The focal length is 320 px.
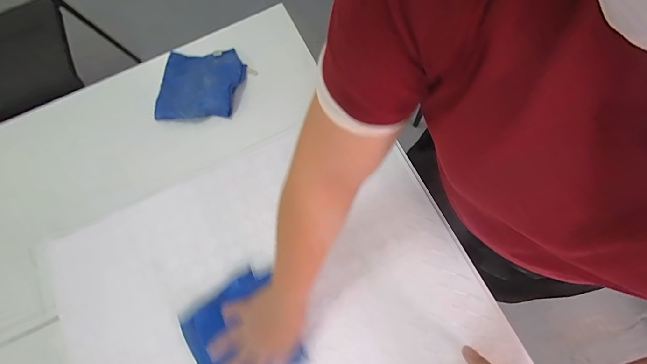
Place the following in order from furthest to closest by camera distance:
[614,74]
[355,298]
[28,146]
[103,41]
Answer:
[103,41] → [28,146] → [355,298] → [614,74]

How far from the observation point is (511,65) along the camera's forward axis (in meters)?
0.165

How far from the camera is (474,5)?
16.0cm

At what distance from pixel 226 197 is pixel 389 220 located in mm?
259

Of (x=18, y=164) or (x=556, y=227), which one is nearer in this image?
(x=556, y=227)

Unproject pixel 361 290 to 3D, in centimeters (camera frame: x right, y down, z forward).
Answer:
(5.5, 15.9, 47.2)

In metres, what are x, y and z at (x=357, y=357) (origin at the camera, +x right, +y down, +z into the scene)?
(0.047, 0.246, 0.450)

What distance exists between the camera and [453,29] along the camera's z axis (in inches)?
6.70

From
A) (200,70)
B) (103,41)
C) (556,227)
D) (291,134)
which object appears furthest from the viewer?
(103,41)

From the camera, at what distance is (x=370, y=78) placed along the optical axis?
22.4cm

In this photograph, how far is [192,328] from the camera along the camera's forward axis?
0.451 m

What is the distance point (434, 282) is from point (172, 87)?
1.823ft

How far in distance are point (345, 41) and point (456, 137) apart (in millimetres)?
102

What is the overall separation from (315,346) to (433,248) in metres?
0.222

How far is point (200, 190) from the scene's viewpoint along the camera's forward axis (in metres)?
0.518

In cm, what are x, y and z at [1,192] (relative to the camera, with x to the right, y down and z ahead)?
(-70.3, 2.3, 70.2)

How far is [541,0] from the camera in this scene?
14.7cm

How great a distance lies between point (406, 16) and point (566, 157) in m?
0.119

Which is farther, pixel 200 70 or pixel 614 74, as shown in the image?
pixel 200 70

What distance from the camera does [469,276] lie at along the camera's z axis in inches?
18.59

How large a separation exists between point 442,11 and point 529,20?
4.1 cm

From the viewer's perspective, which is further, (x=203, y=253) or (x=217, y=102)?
(x=217, y=102)

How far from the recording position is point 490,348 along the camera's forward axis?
43.7 cm
